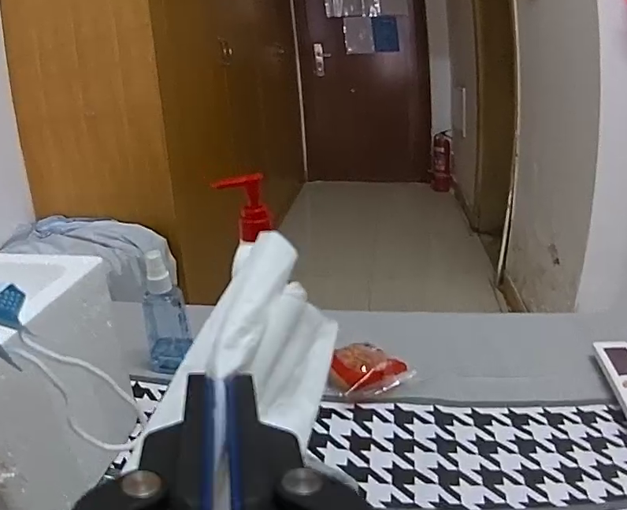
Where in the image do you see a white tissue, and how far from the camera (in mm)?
(265,326), 144 mm

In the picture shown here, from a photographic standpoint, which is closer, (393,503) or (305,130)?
(393,503)

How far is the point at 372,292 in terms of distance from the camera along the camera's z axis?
2233 mm

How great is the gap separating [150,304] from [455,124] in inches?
133.30

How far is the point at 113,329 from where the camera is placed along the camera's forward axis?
35.1 centimetres

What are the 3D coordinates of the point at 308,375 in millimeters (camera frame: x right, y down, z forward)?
(-1, 35, 140)

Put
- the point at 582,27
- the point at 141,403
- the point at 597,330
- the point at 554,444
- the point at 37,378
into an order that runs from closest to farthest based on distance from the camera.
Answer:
the point at 37,378 < the point at 554,444 < the point at 141,403 < the point at 597,330 < the point at 582,27

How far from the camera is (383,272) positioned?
242.1 cm

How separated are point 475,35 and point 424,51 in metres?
1.08

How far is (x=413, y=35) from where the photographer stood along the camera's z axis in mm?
3448

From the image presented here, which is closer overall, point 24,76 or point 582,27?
point 582,27

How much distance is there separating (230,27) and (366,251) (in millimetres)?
1365

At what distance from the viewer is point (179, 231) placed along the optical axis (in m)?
1.55

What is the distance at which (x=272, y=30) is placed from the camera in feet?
9.33

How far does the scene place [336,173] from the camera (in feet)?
12.99

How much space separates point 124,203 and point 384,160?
2.72 meters

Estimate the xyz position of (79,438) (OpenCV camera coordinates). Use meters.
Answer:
(-0.163, 0.134, 0.299)

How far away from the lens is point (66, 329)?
0.29 m
